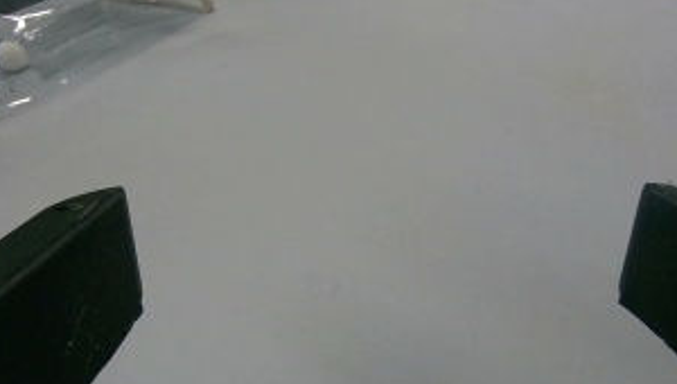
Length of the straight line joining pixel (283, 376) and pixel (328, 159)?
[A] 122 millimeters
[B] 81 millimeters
A
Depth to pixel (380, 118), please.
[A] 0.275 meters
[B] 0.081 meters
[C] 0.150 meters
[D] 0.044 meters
A
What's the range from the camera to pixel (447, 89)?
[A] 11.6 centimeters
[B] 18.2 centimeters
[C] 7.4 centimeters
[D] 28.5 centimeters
D
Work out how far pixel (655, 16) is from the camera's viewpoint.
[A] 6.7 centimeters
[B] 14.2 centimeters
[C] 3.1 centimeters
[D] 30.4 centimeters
D
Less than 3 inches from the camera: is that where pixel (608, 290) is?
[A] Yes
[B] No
B
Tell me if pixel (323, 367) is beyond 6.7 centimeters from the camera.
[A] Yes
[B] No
A
